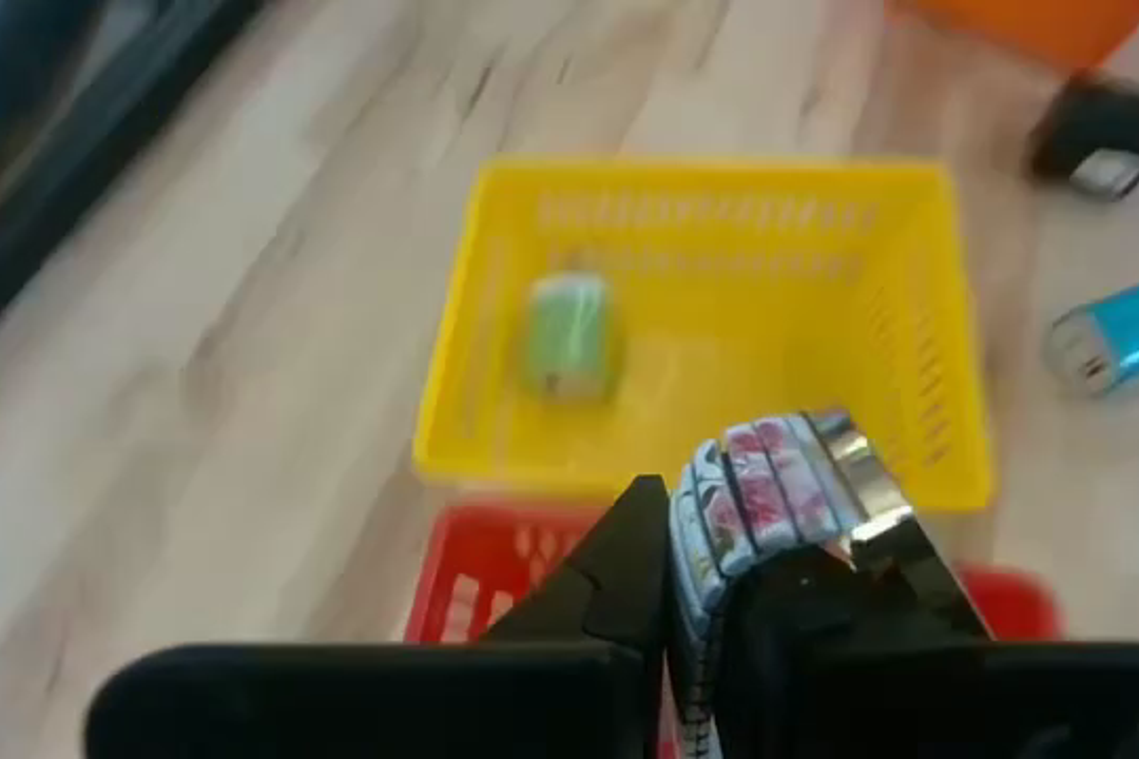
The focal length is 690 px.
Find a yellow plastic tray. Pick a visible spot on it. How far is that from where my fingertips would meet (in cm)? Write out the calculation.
Where the fingertips would meet: at (681, 505), depth ≈ 11.0 cm
Yellow plastic tray: at (779, 266), depth ≈ 25.3 cm
Ahead = object depth - fingertip depth = 25.3 - 11.0 = 14.3 cm
Right of the fingertips ≈ 5.0 cm
Down from the fingertips ≈ -6.3 cm
Distance = √(ahead² + right² + down²) = √(14.3² + 5.0² + (-6.3)²) = 16.4 cm
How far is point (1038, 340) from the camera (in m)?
0.249
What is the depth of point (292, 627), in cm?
22.6
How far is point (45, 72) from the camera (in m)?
0.333
